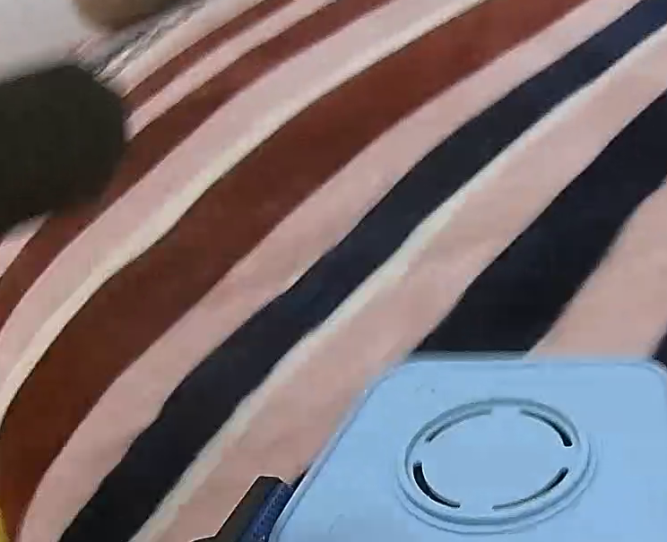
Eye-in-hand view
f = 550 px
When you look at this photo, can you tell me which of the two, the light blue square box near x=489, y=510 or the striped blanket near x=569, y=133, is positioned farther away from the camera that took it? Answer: It would be the striped blanket.
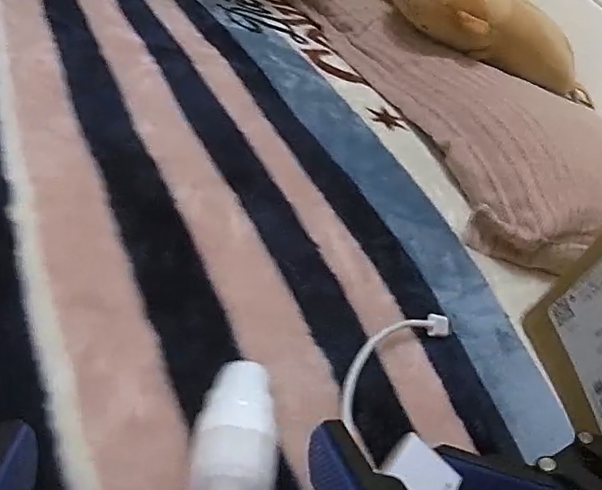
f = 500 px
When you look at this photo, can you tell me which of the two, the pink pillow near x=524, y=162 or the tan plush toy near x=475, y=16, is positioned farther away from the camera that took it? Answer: It would be the tan plush toy.
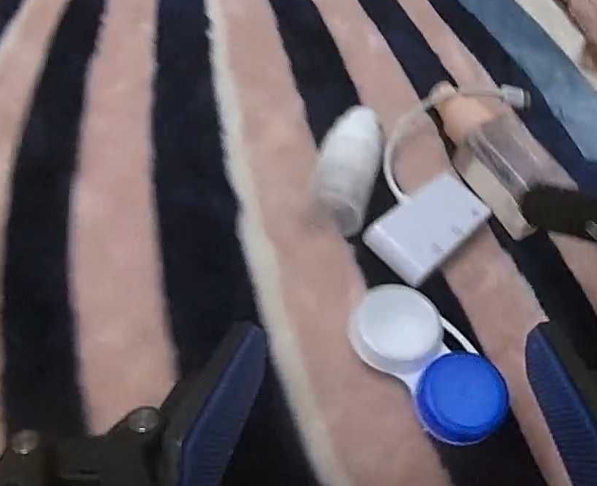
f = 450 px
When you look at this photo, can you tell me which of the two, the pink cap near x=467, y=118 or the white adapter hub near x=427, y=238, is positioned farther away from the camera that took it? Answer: It would be the pink cap.
